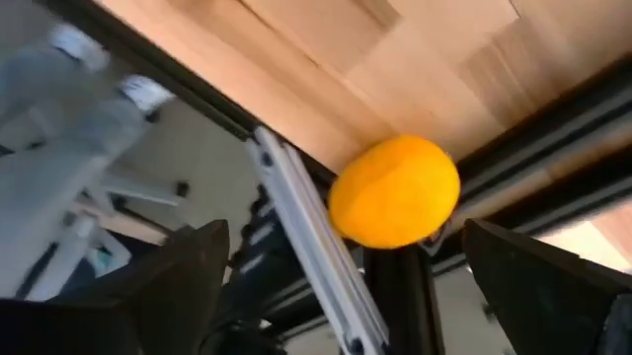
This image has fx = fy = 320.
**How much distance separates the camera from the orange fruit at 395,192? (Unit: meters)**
That's 0.175 m.

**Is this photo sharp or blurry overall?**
The photo is blurry overall, with soft edges and little fine detail.

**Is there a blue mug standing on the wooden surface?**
No, there is no blue mug on the wooden surface.

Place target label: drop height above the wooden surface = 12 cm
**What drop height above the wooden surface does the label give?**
The label gives a drop height of 12 cm.

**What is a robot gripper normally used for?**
A robot gripper is normally used for grasping and holding objects.

